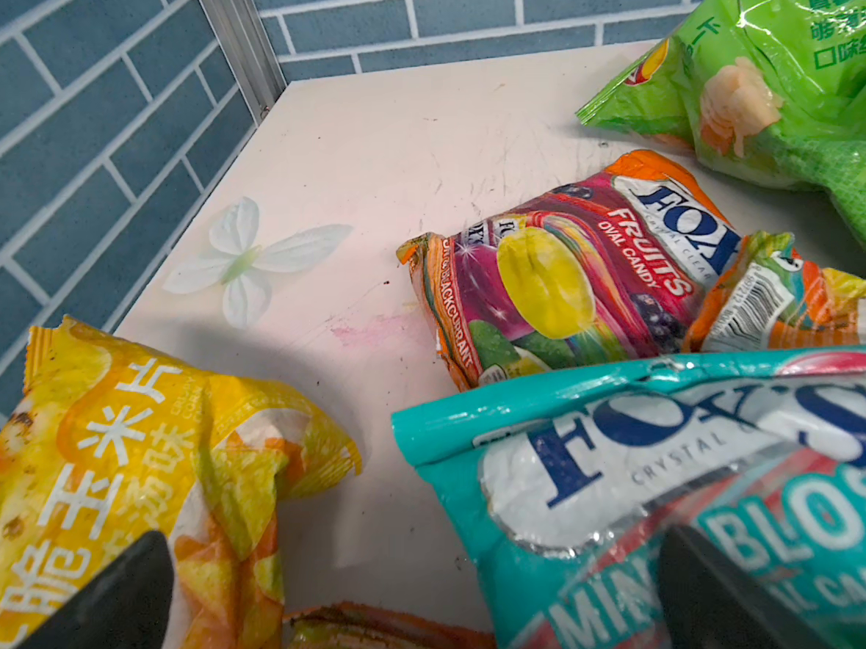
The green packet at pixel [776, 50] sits 235mm from the gripper's fingertips.
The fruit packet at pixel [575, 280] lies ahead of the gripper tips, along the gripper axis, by 97mm.
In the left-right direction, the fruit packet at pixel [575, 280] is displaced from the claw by 59mm to the right.
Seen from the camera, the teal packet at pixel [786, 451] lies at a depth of 88mm.
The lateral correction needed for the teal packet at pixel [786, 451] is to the right.
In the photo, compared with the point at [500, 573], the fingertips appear higher.
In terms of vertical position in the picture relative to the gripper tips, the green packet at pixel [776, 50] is further up.
